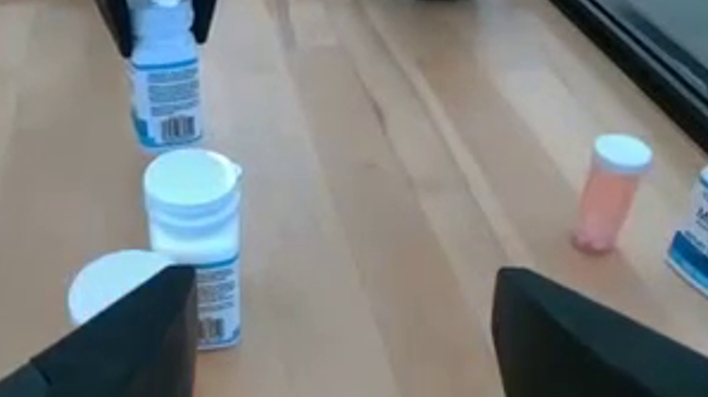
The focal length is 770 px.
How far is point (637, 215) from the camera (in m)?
0.430
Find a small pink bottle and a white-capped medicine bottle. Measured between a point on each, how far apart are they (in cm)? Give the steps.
Small pink bottle: pixel (623, 158), depth ≈ 37.2 cm
White-capped medicine bottle: pixel (165, 55), depth ≈ 41.2 cm
Gap across the image ≈ 23.5 cm
Depth gap = 41.2 − 37.2 = 4.0 cm
Straight-line distance = √(gap across the image² + depth gap²) = √(23.5² + 4.0²) = 23.8 cm
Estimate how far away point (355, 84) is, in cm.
54.3
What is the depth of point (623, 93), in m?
0.532
